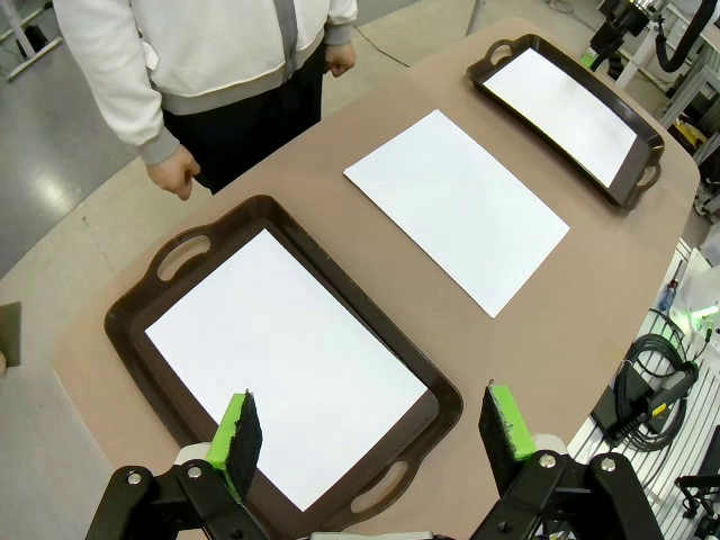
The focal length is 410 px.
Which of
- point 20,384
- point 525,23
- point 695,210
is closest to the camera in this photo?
point 525,23

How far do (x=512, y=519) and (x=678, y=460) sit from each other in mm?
861

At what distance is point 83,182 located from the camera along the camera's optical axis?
154.7cm

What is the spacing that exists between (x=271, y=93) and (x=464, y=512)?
0.705 metres

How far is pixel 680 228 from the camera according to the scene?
611 millimetres

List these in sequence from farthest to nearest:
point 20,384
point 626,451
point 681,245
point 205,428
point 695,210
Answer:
point 695,210 → point 20,384 → point 681,245 → point 626,451 → point 205,428

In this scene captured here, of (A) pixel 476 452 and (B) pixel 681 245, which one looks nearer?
(A) pixel 476 452

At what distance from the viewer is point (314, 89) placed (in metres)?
0.745

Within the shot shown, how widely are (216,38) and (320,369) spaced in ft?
1.568

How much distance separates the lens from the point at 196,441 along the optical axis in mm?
427

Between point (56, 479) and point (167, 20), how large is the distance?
5.268ft

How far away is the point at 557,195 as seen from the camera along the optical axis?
0.604 m

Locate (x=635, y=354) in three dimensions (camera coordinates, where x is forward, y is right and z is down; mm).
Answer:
(636, 530, 156)

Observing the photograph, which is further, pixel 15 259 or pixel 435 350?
pixel 15 259

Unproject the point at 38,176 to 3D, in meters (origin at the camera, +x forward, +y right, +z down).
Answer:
(1.548, -1.601, -0.488)

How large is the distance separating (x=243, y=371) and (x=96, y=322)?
0.757ft

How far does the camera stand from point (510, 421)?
119 mm

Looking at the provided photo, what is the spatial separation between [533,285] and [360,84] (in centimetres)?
163.5

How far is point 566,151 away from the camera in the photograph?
59.9 cm

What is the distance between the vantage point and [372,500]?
422 mm

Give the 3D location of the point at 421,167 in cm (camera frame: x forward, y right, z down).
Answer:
(60.0, 9.8, -16.2)

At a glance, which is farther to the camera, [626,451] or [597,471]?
[626,451]

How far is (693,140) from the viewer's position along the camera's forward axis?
165.4cm
